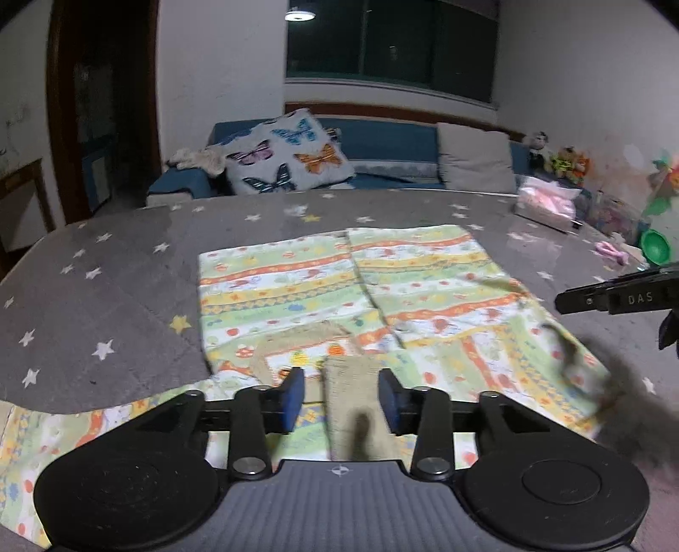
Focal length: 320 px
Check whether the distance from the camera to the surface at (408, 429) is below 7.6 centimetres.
No
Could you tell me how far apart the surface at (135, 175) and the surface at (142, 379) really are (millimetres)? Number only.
3799
